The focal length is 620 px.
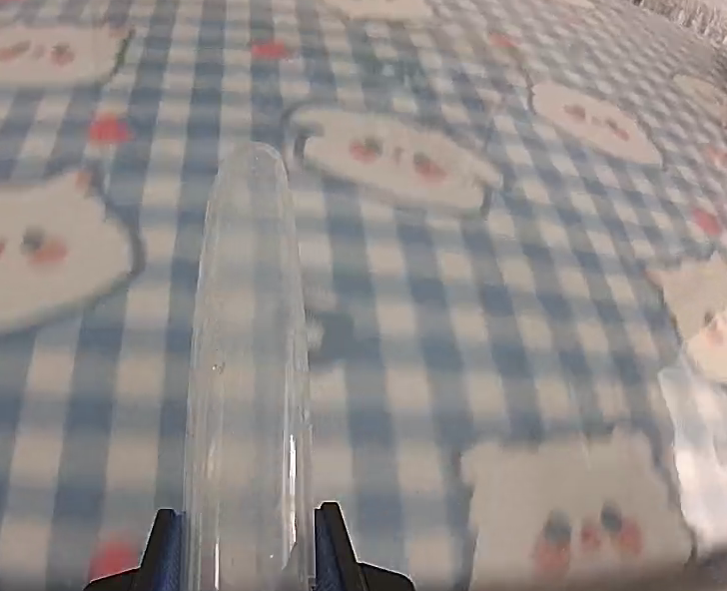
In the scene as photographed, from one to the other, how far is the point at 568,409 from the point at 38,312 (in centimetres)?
19.5

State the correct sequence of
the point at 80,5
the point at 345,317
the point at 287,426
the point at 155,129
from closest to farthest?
the point at 287,426
the point at 345,317
the point at 155,129
the point at 80,5

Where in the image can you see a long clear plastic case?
(248, 527)

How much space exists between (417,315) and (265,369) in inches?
3.77

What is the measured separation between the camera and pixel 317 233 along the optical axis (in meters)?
0.243

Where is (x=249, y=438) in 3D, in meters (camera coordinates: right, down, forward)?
(-0.025, 0.032, 0.134)

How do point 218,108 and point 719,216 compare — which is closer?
point 218,108

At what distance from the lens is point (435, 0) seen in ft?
1.454

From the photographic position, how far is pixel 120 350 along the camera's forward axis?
0.618ft

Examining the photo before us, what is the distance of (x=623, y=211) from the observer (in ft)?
1.045

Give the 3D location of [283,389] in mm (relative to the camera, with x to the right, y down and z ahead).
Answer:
(-19, 22, 143)

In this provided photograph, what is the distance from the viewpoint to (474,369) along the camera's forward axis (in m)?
0.221

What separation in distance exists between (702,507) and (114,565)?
0.714 feet

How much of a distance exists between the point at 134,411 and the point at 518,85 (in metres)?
0.318

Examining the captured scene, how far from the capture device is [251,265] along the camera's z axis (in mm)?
163

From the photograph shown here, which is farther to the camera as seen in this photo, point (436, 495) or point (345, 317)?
point (345, 317)

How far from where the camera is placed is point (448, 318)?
0.233 meters

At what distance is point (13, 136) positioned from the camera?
243 mm
